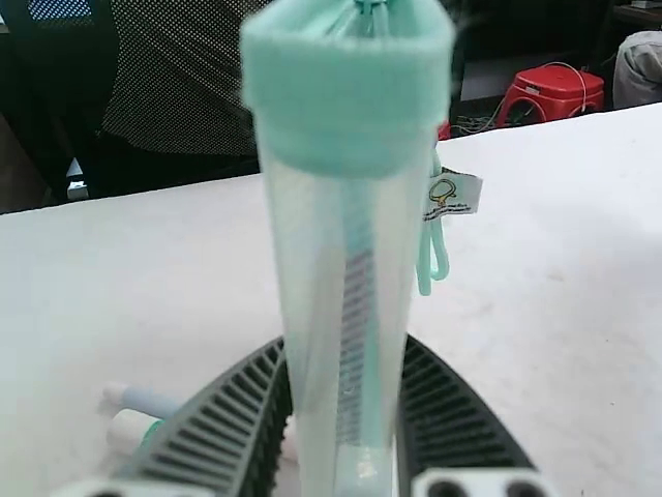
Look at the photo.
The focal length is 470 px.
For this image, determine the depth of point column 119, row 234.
0.406 m

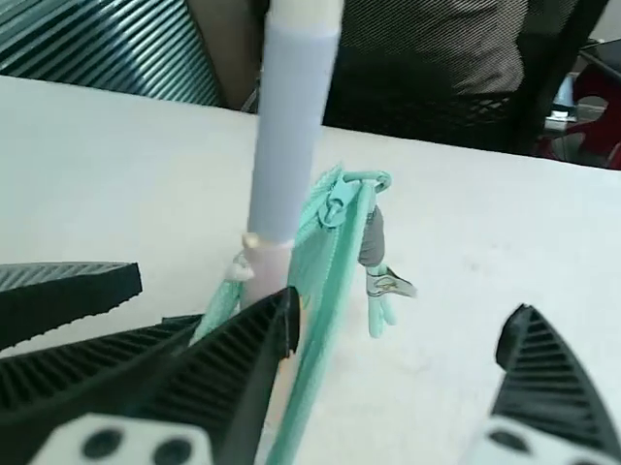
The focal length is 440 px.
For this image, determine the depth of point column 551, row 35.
0.552 m

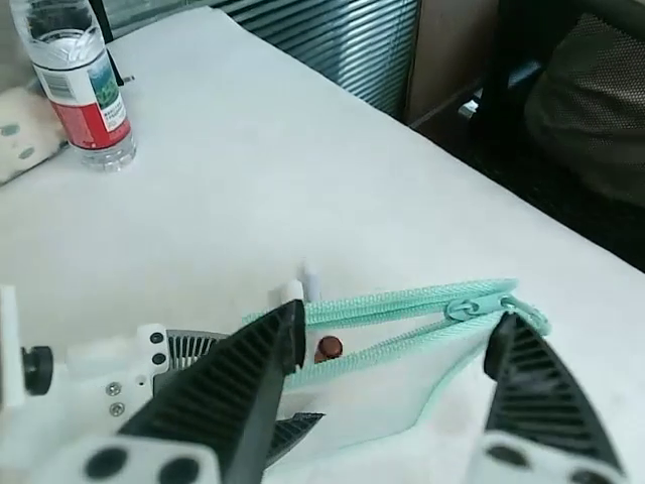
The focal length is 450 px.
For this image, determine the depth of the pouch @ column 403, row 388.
0.365 m

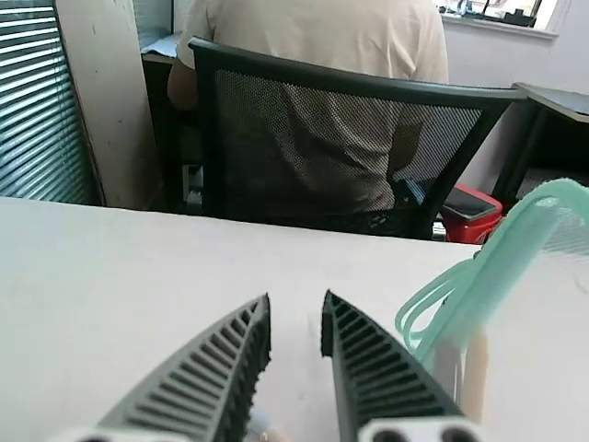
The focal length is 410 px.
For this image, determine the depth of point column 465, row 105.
0.597 m

